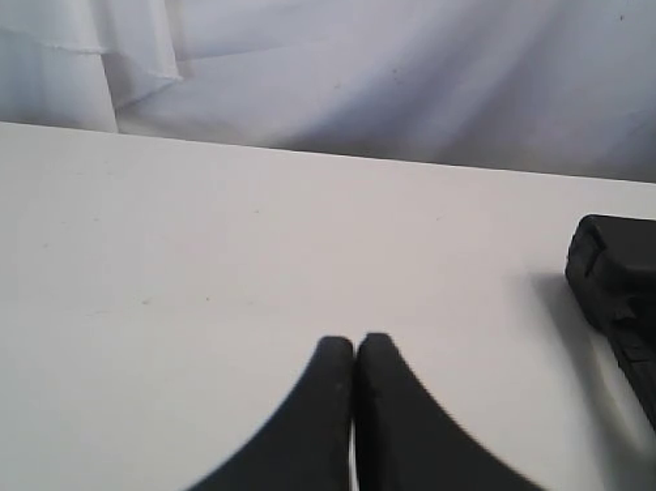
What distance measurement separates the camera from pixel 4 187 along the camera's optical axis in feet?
1.932

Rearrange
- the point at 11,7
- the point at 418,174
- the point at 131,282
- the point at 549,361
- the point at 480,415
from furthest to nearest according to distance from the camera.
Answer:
the point at 11,7
the point at 418,174
the point at 131,282
the point at 549,361
the point at 480,415

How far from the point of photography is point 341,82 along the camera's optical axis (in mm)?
833

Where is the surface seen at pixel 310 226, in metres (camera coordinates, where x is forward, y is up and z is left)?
(0.556, 0.016, 0.015)

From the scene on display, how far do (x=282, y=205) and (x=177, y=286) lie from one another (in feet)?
0.488

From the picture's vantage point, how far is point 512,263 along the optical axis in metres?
0.520

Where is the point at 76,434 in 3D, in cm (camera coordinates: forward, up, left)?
(35.2, -10.0, 13.3)

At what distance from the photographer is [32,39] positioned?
2.558ft

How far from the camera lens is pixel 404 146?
2.885 ft

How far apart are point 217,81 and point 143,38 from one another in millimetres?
104

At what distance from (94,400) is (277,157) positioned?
36.6cm

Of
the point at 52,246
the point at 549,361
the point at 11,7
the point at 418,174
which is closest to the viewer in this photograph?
the point at 549,361

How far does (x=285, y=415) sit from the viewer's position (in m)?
0.087

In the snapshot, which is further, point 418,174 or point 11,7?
point 11,7

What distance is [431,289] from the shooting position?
483 millimetres

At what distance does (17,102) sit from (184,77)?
8.34 inches

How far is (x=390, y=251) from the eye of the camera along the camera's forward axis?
0.526 metres

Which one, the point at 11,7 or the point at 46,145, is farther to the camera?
the point at 11,7

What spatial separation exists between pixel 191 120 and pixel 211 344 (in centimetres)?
53.3

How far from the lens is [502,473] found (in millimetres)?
72

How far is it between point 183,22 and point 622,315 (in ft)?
2.112

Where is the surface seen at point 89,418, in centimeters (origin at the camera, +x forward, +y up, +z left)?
(36.2, -9.5, 13.0)

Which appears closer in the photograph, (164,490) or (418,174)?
(164,490)
